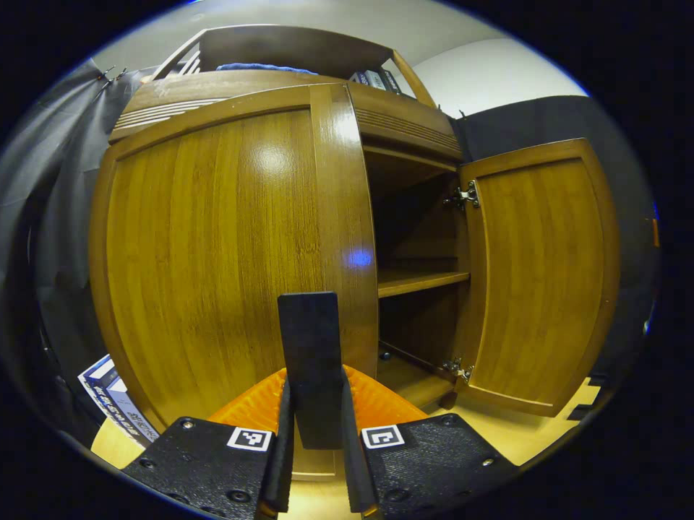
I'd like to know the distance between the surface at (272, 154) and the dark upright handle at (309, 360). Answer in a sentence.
The vector from the surface at (272, 154) to the dark upright handle at (309, 360) has a length of 144mm.
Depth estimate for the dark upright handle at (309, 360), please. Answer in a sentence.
The dark upright handle at (309, 360) sits 103mm from the camera.
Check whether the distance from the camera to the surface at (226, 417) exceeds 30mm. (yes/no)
yes
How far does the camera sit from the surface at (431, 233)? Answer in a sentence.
Measured from the camera, the surface at (431, 233) is 449mm away.
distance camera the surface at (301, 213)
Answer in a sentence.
The image puts the surface at (301, 213) at a depth of 137mm.
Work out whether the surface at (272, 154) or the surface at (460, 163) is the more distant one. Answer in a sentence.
Between the surface at (272, 154) and the surface at (460, 163), the object deeper in the scene is the surface at (460, 163).
